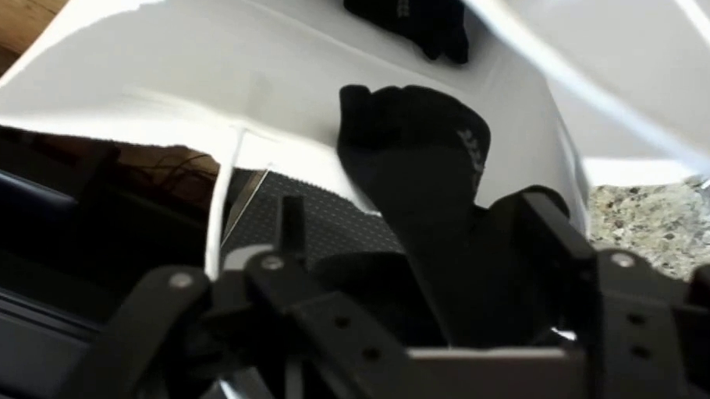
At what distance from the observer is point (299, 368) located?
0.103 m

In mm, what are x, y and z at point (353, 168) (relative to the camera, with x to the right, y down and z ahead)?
(-1, -10, 184)

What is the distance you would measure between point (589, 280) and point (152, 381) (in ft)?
0.294

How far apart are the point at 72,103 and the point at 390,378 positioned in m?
0.134

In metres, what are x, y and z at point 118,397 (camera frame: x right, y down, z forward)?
(-0.035, 0.029, 0.084)

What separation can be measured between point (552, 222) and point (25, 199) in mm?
1187

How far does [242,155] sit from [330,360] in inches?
4.19

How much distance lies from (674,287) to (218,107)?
134 millimetres

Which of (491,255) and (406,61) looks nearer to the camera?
(491,255)

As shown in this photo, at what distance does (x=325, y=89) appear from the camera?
245 millimetres

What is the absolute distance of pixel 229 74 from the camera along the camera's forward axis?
0.686ft

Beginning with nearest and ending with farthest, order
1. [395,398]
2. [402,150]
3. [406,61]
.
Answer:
1. [395,398]
2. [402,150]
3. [406,61]

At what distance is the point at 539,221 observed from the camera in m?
0.152

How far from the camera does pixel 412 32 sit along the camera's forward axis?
39.2 cm

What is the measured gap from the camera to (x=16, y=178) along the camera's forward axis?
3.547 ft

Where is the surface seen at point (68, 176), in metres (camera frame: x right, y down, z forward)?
(-0.597, -0.047, 1.149)

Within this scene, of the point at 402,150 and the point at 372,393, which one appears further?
the point at 402,150

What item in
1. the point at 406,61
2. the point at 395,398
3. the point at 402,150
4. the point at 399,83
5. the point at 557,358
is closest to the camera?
the point at 395,398

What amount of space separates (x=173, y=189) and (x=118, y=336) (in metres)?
1.700

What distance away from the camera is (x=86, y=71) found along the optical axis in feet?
0.565

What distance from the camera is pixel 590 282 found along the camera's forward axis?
12.5cm

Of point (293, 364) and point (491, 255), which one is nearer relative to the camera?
point (293, 364)

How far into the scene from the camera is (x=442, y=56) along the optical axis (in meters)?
0.397
